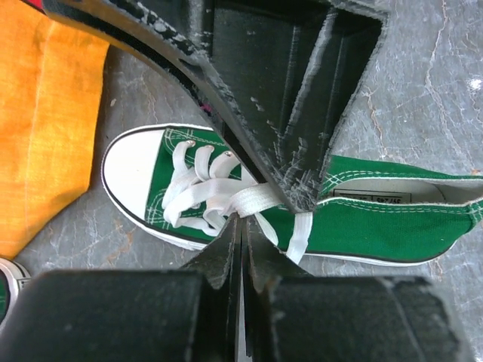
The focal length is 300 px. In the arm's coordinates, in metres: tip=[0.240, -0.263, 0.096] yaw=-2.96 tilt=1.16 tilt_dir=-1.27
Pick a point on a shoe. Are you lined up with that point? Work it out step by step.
Shoe: at (13, 275)
Going straight down, the gripper lands at: (242, 219)
Error right in the image ≈ -0.217 m
Error up in the image ≈ -0.032 m
Image right, in the arm's axes = (cos(yaw), sin(yaw)) = (cos(-2.96), sin(-2.96)) = (-0.984, -0.181)
Image up, in the arm's axes = (-sin(yaw), cos(yaw)) = (0.181, -0.984)
Move = error right · image right + error up · image up = -0.217 · (-0.984, -0.181) + (-0.032) · (0.181, -0.984) = (0.208, 0.071) m
Target = tip + move = (0.240, -0.263) + (0.208, 0.071) = (0.448, -0.192) m
Distance to move = √(0.208² + 0.071²) = 0.220 m
Lined up (within 0.02 m)? 0.220 ≥ 0.02, so no
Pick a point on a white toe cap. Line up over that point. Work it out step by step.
White toe cap: at (130, 160)
Going straight down, the gripper lands at: (242, 219)
Error right in the image ≈ -0.098 m
Error up in the image ≈ 0.053 m
Image right, in the arm's axes = (cos(yaw), sin(yaw)) = (cos(-2.96), sin(-2.96)) = (-0.984, -0.181)
Image up, in the arm's axes = (-sin(yaw), cos(yaw)) = (0.181, -0.984)
Move = error right · image right + error up · image up = -0.098 · (-0.984, -0.181) + 0.053 · (0.181, -0.984) = (0.106, -0.034) m
Target = tip + move = (0.240, -0.263) + (0.106, -0.034) = (0.346, -0.297) m
Distance to move = √(0.106² + (-0.034)²) = 0.111 m
Lined up already (within 0.02 m)? 0.111 ≥ 0.02, so no
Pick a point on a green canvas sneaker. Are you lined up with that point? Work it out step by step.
Green canvas sneaker: at (173, 177)
Going straight down, the gripper lands at: (242, 219)
Error right in the image ≈ -0.060 m
Error up in the image ≈ 0.037 m
Image right, in the arm's axes = (cos(yaw), sin(yaw)) = (cos(-2.96), sin(-2.96)) = (-0.984, -0.181)
Image up, in the arm's axes = (-sin(yaw), cos(yaw)) = (0.181, -0.984)
Move = error right · image right + error up · image up = -0.060 · (-0.984, -0.181) + 0.037 · (0.181, -0.984) = (0.066, -0.026) m
Target = tip + move = (0.240, -0.263) + (0.066, -0.026) = (0.306, -0.289) m
Distance to move = √(0.066² + (-0.026)²) = 0.071 m
Lined up (within 0.02 m)? 0.071 ≥ 0.02, so no
